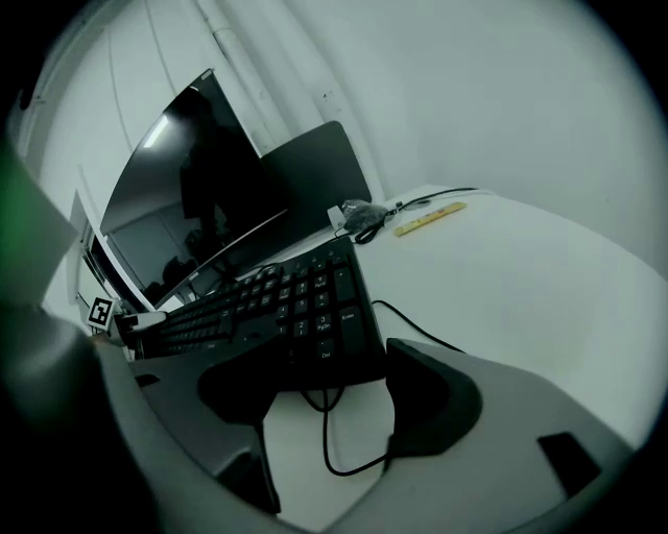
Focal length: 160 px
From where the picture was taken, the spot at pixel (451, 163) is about 0.339 m away.
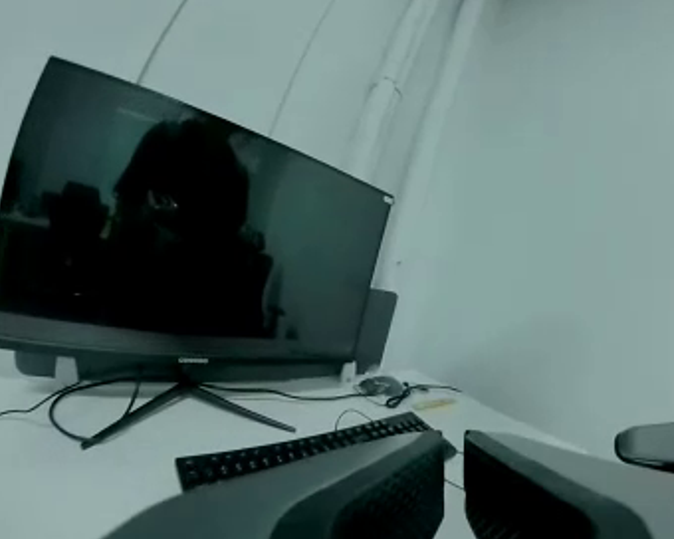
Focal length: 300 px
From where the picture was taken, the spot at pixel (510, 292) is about 0.796 m away.
